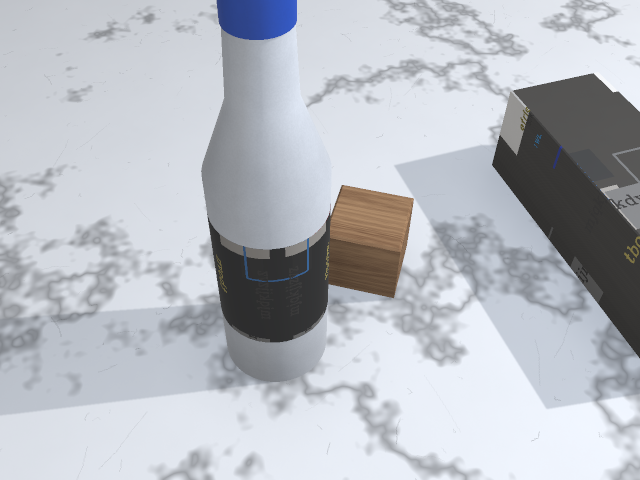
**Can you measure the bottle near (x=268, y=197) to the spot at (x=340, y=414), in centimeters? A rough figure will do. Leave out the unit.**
15

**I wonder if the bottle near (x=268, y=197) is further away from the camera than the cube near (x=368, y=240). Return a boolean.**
False

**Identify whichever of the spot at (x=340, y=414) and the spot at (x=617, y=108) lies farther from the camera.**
spot at (x=617, y=108)

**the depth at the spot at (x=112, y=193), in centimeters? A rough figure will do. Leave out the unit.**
51

